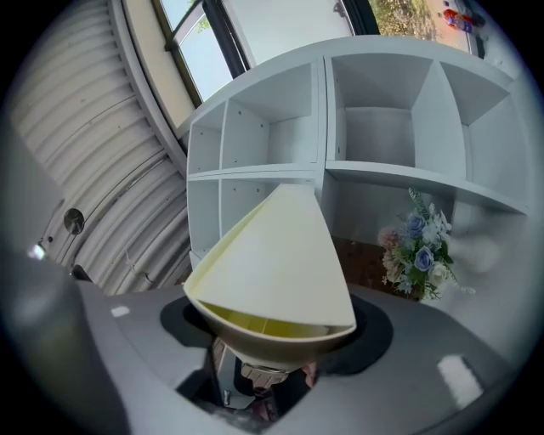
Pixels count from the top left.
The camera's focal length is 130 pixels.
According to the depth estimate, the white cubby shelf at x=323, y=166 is 21.3 cm from the camera.
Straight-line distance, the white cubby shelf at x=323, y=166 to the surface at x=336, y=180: 16.2 cm.
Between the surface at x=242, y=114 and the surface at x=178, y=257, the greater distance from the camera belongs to the surface at x=178, y=257.
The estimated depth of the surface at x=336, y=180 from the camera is 34.5 cm.
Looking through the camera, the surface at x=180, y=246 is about 105.5 cm away.
